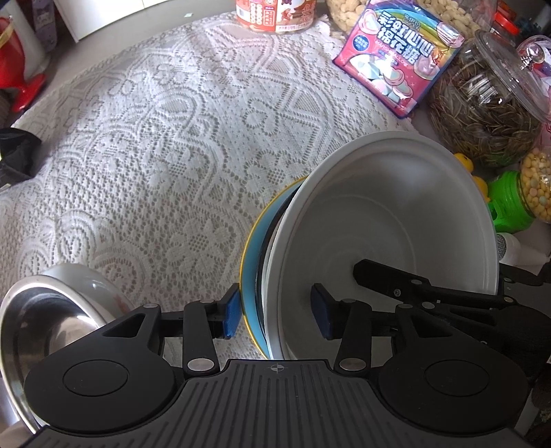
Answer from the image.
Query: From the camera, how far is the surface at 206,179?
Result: 9in.
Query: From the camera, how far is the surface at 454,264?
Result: 5in.
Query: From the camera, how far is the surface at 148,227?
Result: 9in.
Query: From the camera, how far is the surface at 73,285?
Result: 5in.
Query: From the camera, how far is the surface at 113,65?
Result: 11in.
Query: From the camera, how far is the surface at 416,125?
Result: 11in.
